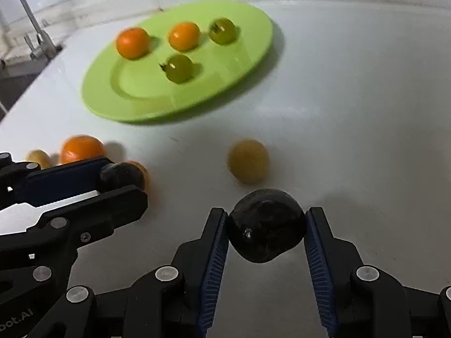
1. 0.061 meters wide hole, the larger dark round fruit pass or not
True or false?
true
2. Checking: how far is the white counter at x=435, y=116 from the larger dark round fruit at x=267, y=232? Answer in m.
about 0.178 meters
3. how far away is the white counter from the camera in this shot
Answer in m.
about 0.214 meters
